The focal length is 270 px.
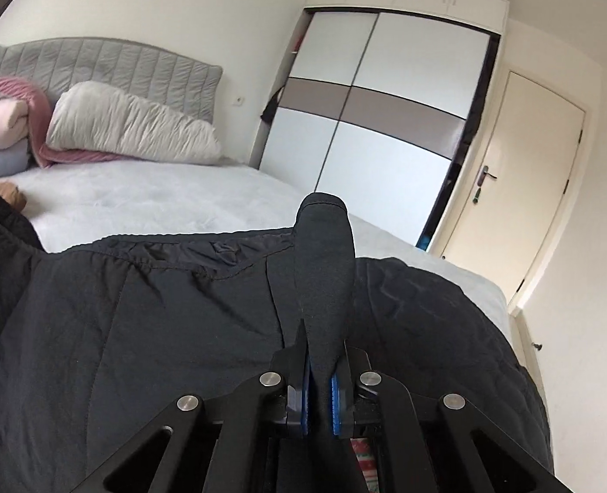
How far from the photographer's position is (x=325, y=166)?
2051 millimetres

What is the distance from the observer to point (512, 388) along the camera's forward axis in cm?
26.2

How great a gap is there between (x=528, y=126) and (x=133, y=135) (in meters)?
2.596

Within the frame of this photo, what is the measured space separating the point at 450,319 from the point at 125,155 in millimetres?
1347

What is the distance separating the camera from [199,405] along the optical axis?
6.2 centimetres

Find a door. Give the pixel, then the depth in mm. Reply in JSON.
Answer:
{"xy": [526, 195], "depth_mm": 1541}

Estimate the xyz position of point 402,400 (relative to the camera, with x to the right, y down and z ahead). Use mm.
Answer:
(28, 44, 63)

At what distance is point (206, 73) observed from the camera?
1550 mm

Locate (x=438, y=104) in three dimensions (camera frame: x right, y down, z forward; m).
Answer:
(0.877, -0.962, 1.442)

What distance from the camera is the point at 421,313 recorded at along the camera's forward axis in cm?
40.5

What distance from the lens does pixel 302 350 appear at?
91mm

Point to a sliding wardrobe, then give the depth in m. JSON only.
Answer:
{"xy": [378, 125], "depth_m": 1.731}

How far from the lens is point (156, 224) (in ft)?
1.890

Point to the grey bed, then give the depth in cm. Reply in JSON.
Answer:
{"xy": [155, 200], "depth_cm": 70.7}

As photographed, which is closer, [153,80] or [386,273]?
[386,273]

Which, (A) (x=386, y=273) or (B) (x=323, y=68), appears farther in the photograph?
(B) (x=323, y=68)

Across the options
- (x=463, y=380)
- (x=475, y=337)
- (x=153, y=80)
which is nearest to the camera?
(x=463, y=380)

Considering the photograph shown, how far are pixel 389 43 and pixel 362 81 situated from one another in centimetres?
39.8

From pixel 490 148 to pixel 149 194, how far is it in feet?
7.396

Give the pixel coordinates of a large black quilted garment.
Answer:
(146, 335)

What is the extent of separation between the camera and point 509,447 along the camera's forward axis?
0.118 feet
